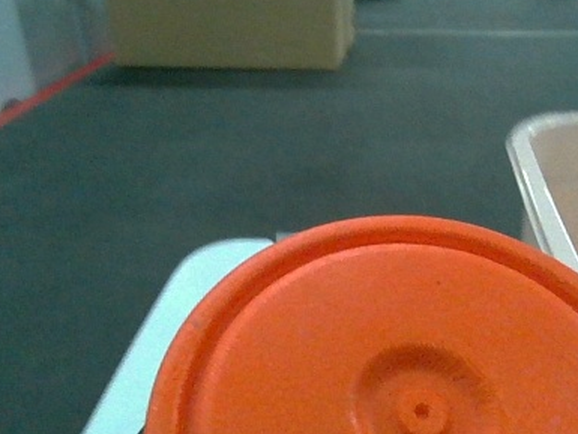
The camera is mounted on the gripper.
**Next: depth of the spot at pixel (323, 33) minus depth of the spot at pixel (577, 331). Report lengths in centimeters. Answer in a sentence.**
How much farther the spot at pixel (323, 33) is than the spot at pixel (577, 331) from the camera: 107.1 centimeters.

**Looking at this photo, what's the depth of the orange capacitor at (430, 409)? Report lengths in centimeters. Answer in a sentence.**
From where the picture was taken, the orange capacitor at (430, 409) is about 6.4 centimeters away.

**I need to know: is the spot at pixel (316, 200) over 29 centimeters from the camera? Reply YES or NO.**
YES.

**What's the as-the-crow-flies distance from the spot at pixel (577, 331) to the spot at pixel (404, 305)? Report lengths in centimeters. Answer in a sentence.**
The spot at pixel (404, 305) lies at a distance from the spot at pixel (577, 331) of about 1.9 centimeters.

**How far is the spot at pixel (135, 280) from where the picture was taken? Report lengths in centimeters. Answer in a sentence.**
The spot at pixel (135, 280) sits 56.8 centimeters from the camera.

